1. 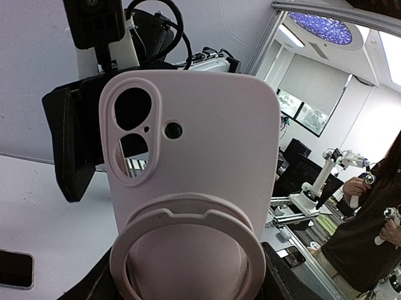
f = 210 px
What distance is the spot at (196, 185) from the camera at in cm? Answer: 7.9 centimetres
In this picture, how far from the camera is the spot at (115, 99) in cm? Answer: 7.7 centimetres
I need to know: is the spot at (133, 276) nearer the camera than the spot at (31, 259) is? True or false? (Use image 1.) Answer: true
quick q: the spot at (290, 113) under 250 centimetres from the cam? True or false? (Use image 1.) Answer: false
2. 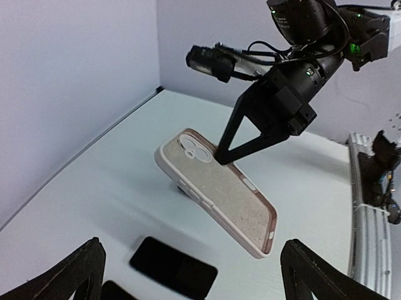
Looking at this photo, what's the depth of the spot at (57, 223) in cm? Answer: 37.6 centimetres
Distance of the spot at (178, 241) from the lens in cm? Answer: 36.7 centimetres
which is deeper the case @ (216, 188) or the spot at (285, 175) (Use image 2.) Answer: the spot at (285, 175)
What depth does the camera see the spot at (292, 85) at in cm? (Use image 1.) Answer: 468.8 centimetres
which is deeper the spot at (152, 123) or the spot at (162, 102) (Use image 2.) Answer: the spot at (162, 102)
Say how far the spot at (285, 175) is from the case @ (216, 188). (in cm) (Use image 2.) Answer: 34.6 centimetres
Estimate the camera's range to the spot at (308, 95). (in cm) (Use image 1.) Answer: 433.4 centimetres
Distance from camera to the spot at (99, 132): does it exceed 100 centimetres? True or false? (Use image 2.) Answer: false
